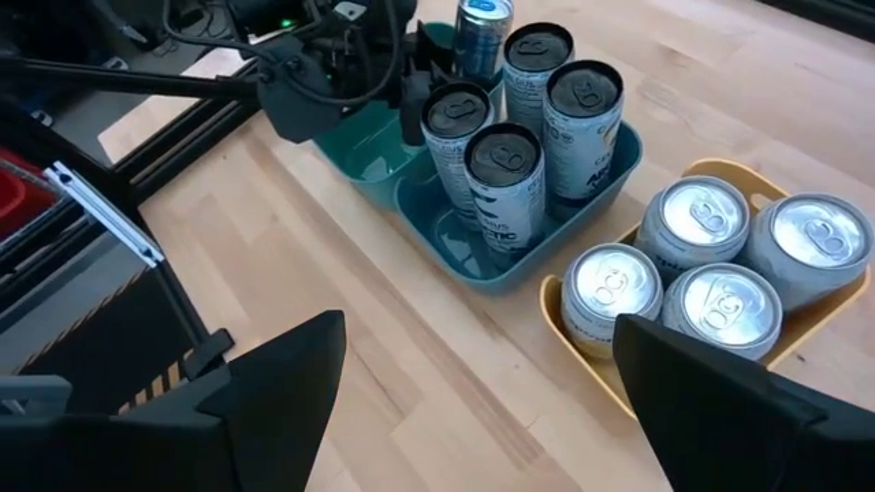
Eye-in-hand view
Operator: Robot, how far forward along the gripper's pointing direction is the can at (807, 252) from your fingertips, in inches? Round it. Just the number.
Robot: 6
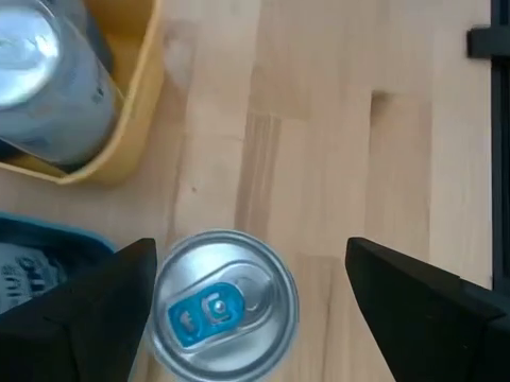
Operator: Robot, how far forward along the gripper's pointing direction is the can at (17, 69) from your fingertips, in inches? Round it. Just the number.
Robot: 2
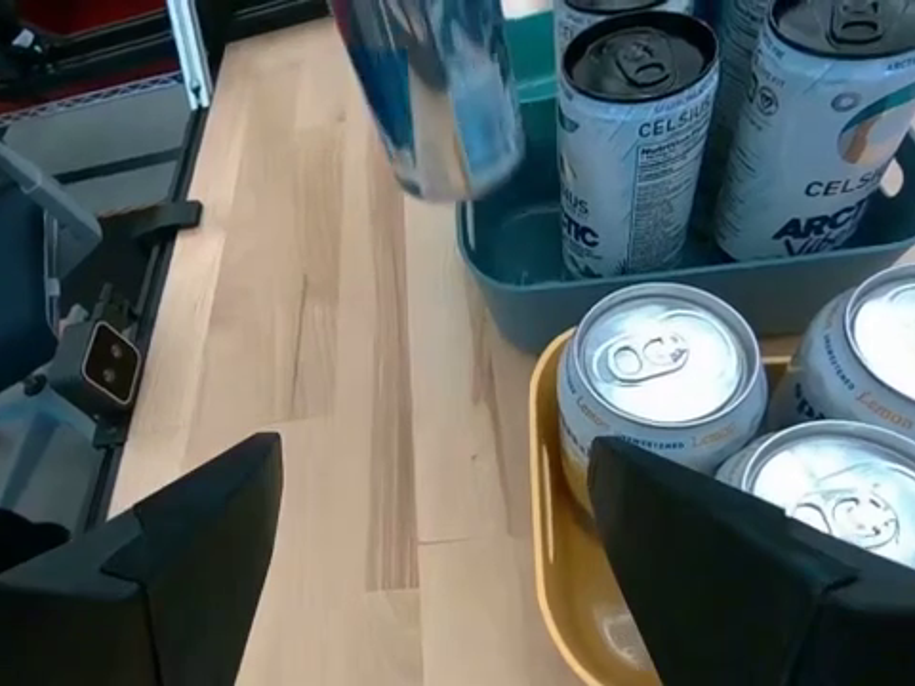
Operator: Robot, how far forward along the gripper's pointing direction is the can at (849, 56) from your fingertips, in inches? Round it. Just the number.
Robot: 5
